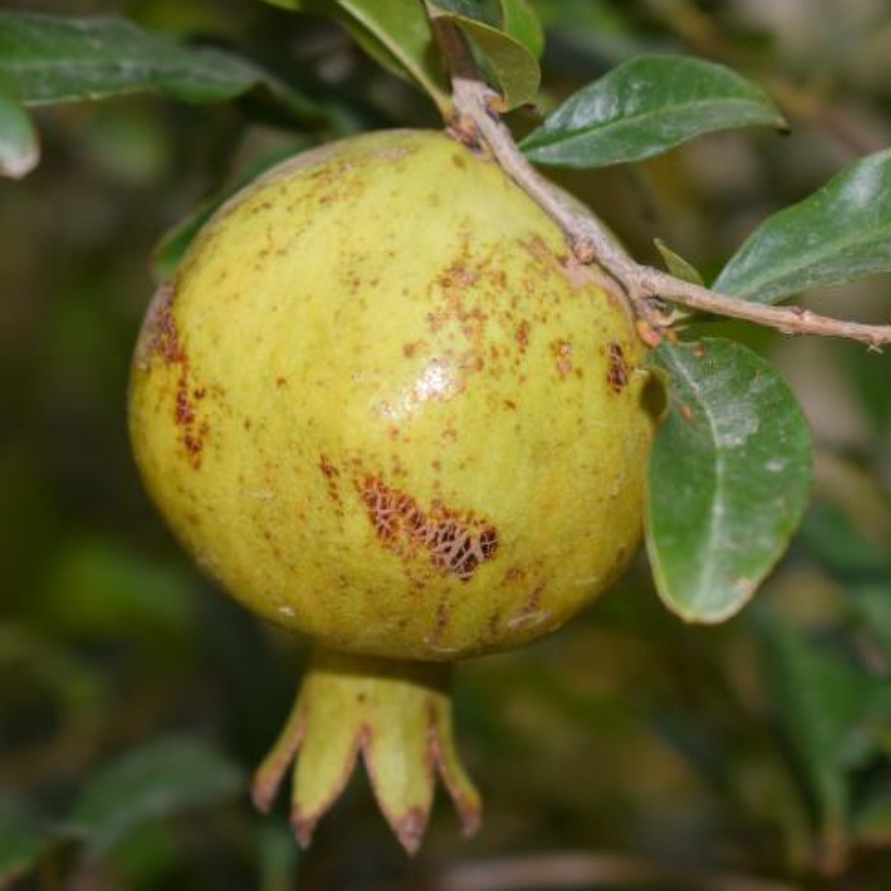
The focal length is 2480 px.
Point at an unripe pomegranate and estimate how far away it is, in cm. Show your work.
Position in the image: (389, 444)
Edges: (384, 136), (406, 846)
Size in the image = sqrt((406 - 384)**2 + (846 - 136)**2) = 710 px
Actual size ~ 9.2 cm
Distance from the camera = focal length * actual size / size in the image = 2480 * 9.2 / 710 = 32.1 cm
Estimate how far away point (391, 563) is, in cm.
31.8
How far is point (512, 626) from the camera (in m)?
0.328
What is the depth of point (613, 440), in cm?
32.3
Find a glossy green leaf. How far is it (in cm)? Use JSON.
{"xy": [873, 222], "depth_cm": 33.3}
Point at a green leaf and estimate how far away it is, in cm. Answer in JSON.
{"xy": [105, 61], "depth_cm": 37.1}
